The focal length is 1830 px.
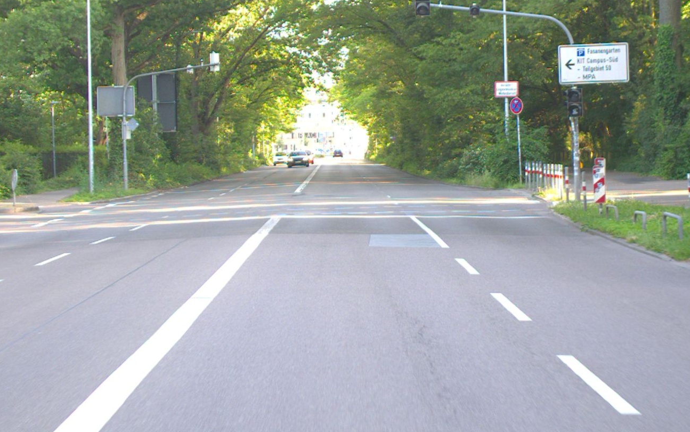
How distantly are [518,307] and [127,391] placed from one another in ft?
23.1

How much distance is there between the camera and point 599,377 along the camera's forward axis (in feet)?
40.9

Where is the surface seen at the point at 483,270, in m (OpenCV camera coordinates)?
(1.76, 0.68, 23.18)

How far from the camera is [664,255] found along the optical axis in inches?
1060

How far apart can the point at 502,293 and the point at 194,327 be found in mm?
4976

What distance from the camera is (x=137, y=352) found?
13768mm

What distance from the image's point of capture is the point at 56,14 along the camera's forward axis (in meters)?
73.8

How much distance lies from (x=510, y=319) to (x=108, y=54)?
56.6 metres

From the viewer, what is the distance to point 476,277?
21.8 meters

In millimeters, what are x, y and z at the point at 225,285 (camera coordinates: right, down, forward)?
(-1335, 762, 20372)

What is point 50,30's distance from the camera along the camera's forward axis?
242 ft

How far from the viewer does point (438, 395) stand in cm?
1132

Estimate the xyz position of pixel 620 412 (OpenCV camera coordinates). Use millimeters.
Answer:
(1627, 1151, 10799)

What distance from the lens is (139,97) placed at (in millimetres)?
77102

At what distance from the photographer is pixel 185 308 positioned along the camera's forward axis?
17548 mm

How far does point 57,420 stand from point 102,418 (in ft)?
0.82
